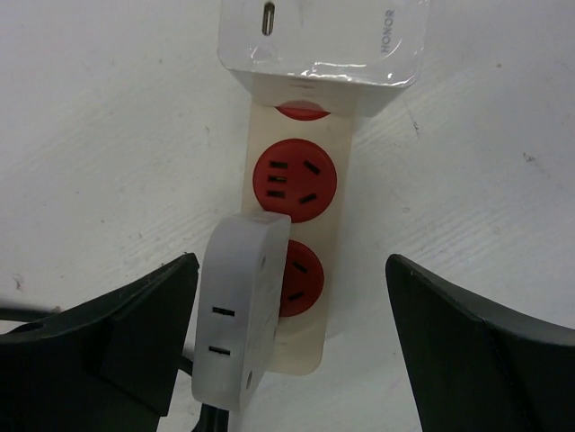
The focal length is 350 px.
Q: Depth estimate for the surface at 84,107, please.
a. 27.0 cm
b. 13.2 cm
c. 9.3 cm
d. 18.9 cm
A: d.
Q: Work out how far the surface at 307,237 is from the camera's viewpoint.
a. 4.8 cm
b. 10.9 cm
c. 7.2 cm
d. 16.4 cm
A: d.
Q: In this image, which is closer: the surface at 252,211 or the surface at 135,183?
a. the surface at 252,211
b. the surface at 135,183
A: a.
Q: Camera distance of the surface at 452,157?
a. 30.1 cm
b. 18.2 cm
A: b.
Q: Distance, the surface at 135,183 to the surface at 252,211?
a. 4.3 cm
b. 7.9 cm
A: b.
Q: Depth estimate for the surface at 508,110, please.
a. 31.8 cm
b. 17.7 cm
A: b.
